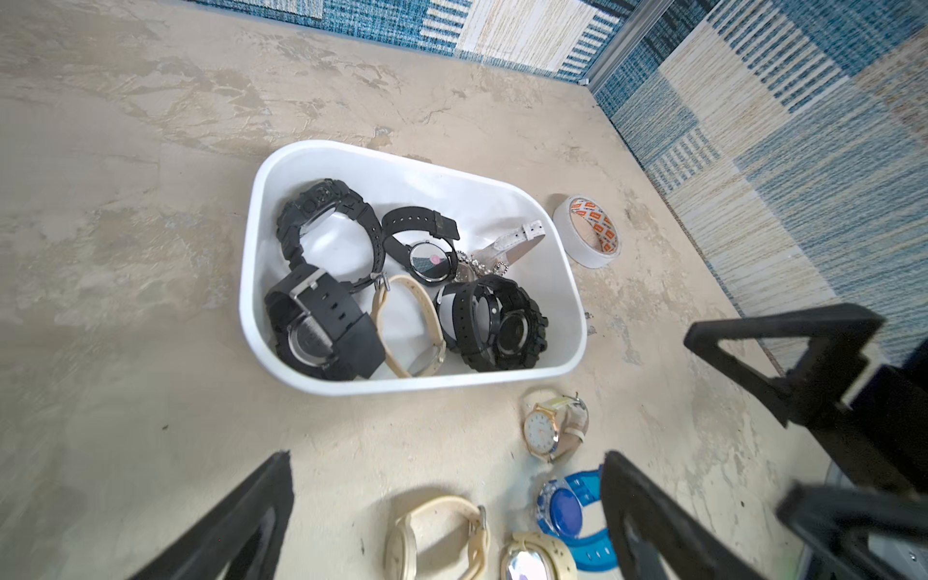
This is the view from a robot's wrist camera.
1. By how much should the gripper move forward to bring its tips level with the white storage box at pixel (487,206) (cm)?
24.3 centimetres
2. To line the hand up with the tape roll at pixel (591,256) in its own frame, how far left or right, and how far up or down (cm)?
Right: 17.0 centimetres, down: 6.2 centimetres
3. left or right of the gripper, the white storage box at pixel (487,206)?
Right
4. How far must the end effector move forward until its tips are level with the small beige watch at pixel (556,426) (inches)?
4.4 inches
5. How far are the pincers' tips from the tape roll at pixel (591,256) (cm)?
34.5 centimetres
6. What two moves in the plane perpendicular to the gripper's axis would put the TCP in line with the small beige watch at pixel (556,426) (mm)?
Right: 82 millimetres, down: 116 millimetres
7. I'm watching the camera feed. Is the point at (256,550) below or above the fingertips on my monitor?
Below
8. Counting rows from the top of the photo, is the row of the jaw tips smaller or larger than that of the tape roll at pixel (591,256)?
Larger
